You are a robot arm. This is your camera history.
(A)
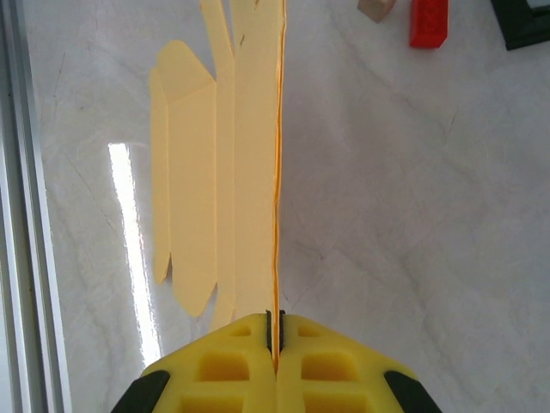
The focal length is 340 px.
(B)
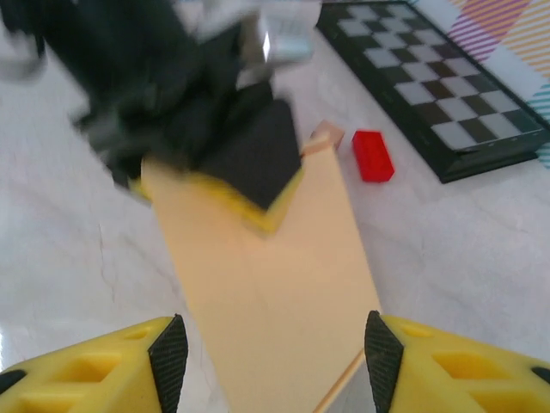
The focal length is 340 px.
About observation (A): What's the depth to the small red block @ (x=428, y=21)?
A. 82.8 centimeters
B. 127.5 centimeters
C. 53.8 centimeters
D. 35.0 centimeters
D

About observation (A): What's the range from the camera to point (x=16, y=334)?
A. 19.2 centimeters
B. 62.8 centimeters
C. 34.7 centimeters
C

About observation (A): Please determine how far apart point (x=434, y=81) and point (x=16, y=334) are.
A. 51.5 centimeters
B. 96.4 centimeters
A

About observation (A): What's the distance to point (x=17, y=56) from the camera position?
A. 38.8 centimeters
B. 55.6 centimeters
A

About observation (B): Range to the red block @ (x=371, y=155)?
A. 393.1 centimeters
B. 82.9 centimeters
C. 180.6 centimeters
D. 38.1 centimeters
D

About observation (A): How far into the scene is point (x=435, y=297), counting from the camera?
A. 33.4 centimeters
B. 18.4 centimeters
A

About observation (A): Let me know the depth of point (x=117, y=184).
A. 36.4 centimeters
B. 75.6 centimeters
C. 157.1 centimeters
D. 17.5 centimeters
A

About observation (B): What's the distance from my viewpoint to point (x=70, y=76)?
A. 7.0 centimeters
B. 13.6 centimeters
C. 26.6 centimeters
B

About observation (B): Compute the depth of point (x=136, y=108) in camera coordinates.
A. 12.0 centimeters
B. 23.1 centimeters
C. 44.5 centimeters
A

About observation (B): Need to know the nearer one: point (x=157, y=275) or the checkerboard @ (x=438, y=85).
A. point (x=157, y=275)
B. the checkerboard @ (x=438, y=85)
A

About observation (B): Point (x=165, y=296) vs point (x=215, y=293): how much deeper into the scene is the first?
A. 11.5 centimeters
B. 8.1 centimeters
A

